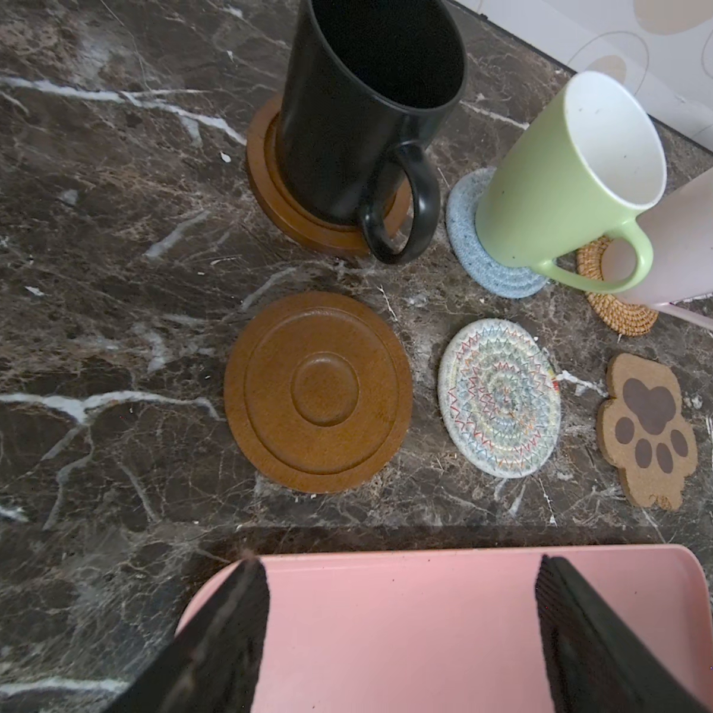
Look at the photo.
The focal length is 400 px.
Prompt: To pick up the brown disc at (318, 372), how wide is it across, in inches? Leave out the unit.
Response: 4.2

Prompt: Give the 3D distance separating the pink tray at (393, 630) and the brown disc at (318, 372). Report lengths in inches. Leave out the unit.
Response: 5.6

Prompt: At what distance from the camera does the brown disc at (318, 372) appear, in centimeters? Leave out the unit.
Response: 23.4

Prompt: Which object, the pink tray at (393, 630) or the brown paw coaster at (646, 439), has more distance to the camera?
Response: brown paw coaster

